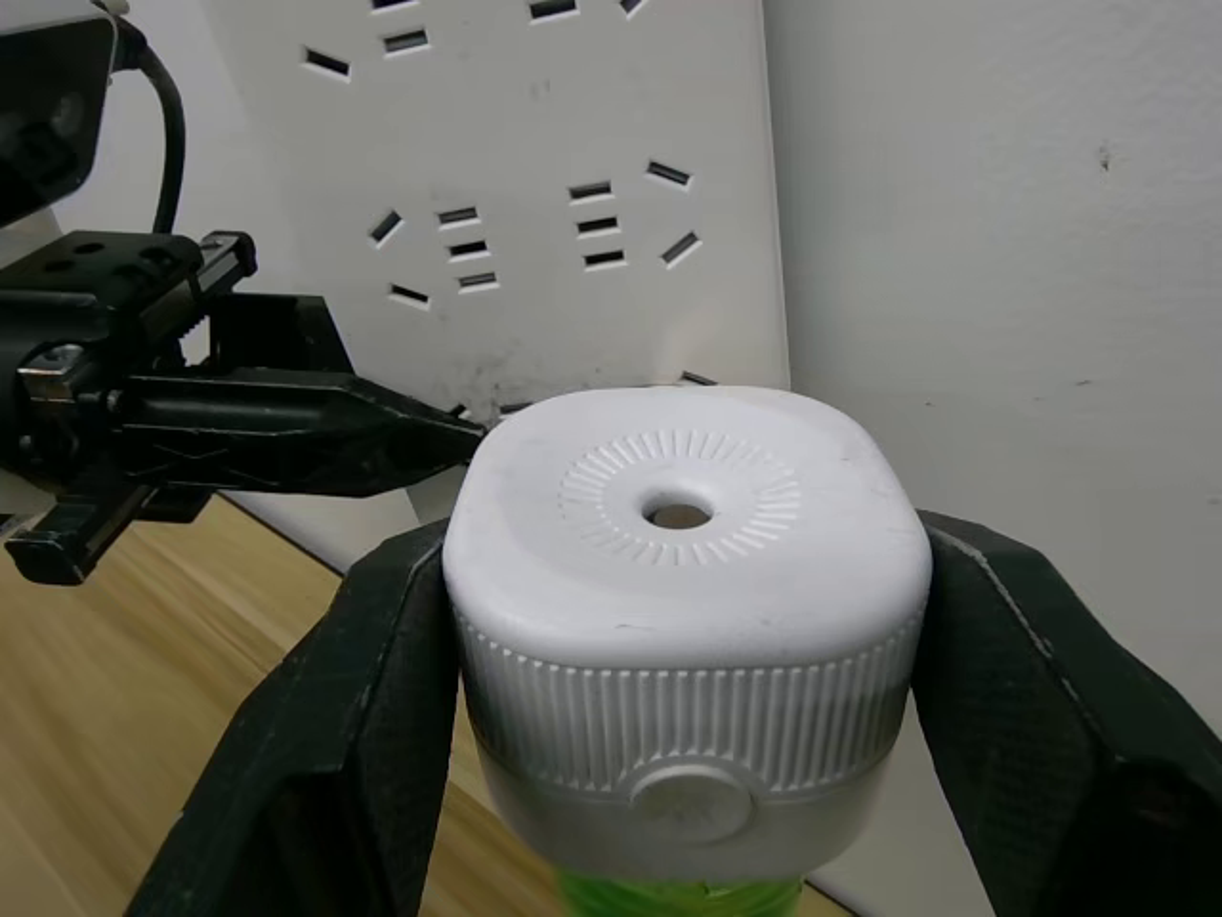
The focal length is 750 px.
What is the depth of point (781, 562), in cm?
7.9
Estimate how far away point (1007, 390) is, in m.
0.164
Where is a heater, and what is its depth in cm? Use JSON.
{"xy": [686, 612], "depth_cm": 7.1}
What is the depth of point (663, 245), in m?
0.136
